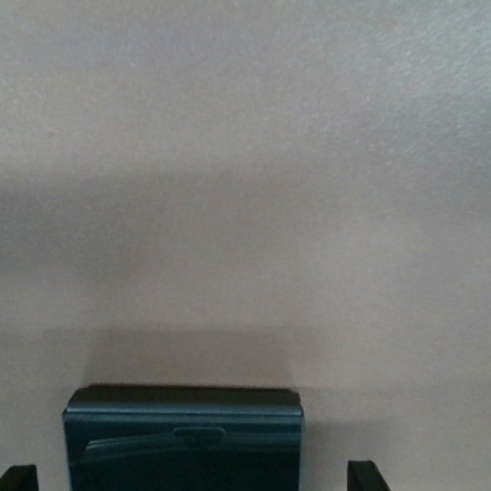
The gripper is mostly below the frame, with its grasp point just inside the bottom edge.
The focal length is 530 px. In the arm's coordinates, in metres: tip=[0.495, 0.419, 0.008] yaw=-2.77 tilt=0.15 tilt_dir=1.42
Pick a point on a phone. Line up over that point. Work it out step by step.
Phone: at (185, 490)
Where the gripper would land: (193, 472)
Error right in the picture ~ -0.002 m
Error up in the picture ~ -0.002 m
Picture right, in the arm's axes = (cos(yaw), sin(yaw)) = (cos(-2.77), sin(-2.77)) = (-0.932, -0.363)
Picture up, in the arm's axes = (-sin(yaw), cos(yaw)) = (0.363, -0.932)
Move = error right * picture right + error up * picture up = -0.002 * (-0.932, -0.363) + (-0.002) * (0.363, -0.932) = (0.001, 0.003) m
New position = tip + move = (0.495, 0.419) + (0.001, 0.003) = (0.496, 0.422) m
Length of the move = sqrt(0.001**2 + 0.003**2) = 0.003 m
Lined up before the move (within 0.02 m)? 0.003 < 0.02, so yes
